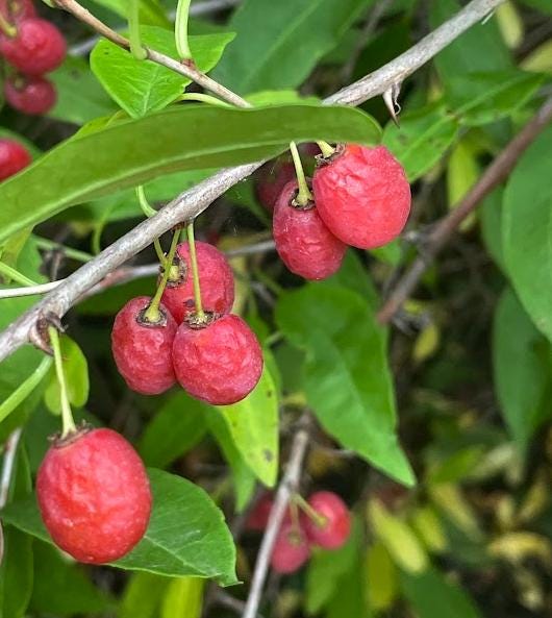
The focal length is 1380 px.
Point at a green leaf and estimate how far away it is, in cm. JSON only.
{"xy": [167, 533], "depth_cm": 17.5}
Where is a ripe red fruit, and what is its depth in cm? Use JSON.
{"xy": [94, 495], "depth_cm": 14.6}
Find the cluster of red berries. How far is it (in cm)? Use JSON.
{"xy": [189, 338], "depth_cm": 15.3}
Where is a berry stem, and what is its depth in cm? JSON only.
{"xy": [63, 384], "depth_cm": 14.7}
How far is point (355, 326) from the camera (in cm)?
23.4
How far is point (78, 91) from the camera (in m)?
0.248
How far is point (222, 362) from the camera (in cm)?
15.2
